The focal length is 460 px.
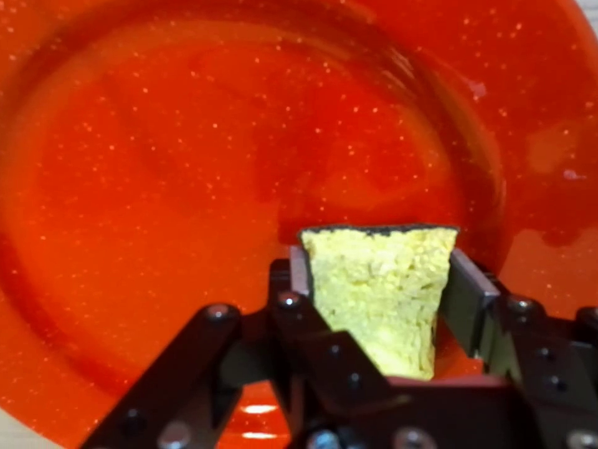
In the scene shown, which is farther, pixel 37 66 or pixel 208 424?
pixel 37 66

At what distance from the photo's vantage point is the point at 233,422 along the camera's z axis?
213 mm

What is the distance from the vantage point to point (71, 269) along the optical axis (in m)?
0.185

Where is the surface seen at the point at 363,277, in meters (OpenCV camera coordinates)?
(0.021, 0.018, 0.153)

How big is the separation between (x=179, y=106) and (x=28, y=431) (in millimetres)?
213

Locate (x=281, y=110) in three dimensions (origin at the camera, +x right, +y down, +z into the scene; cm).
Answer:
(-0.6, -3.7, 14.9)

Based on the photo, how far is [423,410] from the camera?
0.091 meters

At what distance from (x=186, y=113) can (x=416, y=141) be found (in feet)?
0.252

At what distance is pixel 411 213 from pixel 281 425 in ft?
0.391

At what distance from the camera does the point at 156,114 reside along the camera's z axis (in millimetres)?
152

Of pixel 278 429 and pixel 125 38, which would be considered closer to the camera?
pixel 125 38

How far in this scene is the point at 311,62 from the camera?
0.141 metres

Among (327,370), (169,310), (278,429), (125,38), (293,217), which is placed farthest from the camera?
(278,429)

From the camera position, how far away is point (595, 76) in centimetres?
13.3

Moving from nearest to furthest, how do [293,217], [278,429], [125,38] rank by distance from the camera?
[125,38], [293,217], [278,429]

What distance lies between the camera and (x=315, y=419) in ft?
0.315

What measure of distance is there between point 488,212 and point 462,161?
2.2cm

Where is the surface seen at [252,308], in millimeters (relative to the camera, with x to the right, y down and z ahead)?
(-19, 35, 189)

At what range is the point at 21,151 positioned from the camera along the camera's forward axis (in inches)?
6.32

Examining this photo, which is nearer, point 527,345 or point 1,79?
point 527,345

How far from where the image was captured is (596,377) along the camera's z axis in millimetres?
118

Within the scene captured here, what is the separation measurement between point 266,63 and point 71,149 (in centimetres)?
7.6

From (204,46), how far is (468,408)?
121 mm
